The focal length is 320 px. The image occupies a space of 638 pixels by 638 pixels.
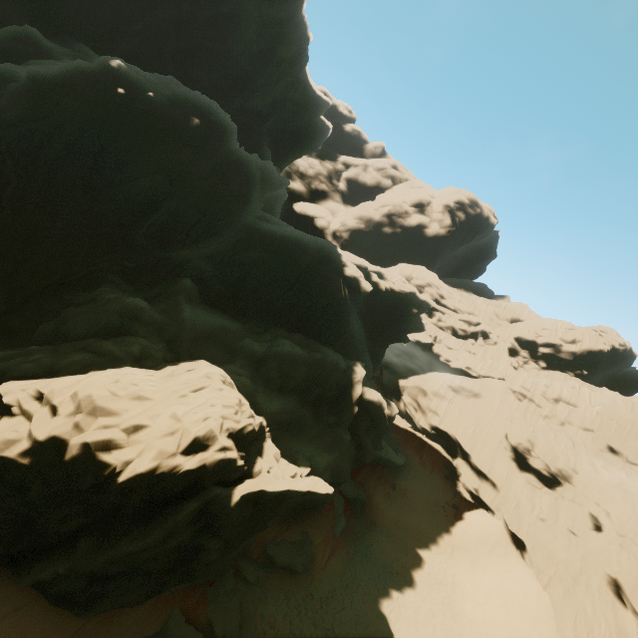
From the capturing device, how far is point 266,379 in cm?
2216

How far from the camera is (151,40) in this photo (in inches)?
1201

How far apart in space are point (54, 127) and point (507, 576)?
147 ft

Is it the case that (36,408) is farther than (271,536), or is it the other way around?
(271,536)

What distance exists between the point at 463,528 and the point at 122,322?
3604 cm

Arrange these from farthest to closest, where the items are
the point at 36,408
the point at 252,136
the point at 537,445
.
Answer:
the point at 252,136, the point at 537,445, the point at 36,408

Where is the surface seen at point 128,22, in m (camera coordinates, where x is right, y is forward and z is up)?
(-18.00, 30.08, 27.96)

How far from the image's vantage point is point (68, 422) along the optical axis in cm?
1082

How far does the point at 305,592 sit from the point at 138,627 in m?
10.0

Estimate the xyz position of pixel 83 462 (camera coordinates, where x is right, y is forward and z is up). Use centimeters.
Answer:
(-770, 1042, -467)

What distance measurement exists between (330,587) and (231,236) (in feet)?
90.2

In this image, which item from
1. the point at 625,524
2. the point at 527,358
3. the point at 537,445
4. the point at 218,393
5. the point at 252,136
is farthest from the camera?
the point at 527,358

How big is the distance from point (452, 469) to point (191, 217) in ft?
132

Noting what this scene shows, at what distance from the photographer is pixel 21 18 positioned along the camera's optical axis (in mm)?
27562

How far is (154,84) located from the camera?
2073 centimetres

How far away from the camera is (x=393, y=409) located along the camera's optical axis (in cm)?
3064

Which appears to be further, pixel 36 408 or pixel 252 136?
pixel 252 136

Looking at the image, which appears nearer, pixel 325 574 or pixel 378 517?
pixel 325 574

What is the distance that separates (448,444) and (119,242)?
44.1 meters

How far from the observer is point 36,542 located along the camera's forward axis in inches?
466

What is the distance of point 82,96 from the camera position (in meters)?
18.3

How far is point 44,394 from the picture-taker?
37.9ft

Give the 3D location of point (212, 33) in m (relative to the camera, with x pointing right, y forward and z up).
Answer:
(-10.68, 32.09, 28.73)
